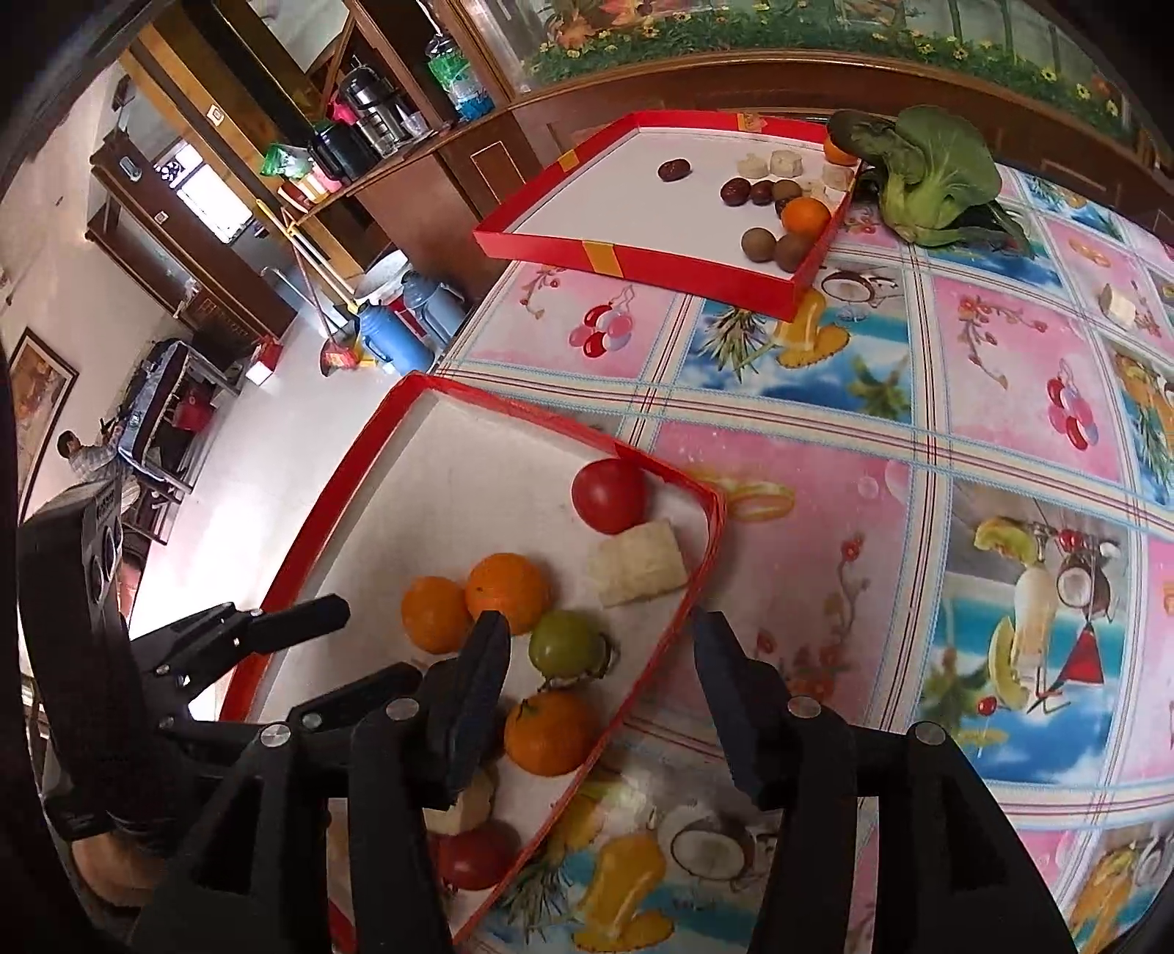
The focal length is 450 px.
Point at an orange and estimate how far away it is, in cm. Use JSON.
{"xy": [552, 730], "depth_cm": 14.7}
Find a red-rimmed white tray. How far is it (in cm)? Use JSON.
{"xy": [596, 210], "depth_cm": 31.8}
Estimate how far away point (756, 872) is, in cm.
12.5
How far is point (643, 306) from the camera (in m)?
0.264
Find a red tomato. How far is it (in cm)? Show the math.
Pixel: (609, 492)
Endpoints: (574, 505), (646, 487)
Size in the image = sqrt((646 - 574)**2 + (505 - 487)**2) = 74 px
Physical size ~ 3.1 cm
Distance from the camera = focal length * physical size / size in the image = 450 * 3.1 / 74 = 18.9 cm
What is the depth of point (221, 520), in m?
1.890
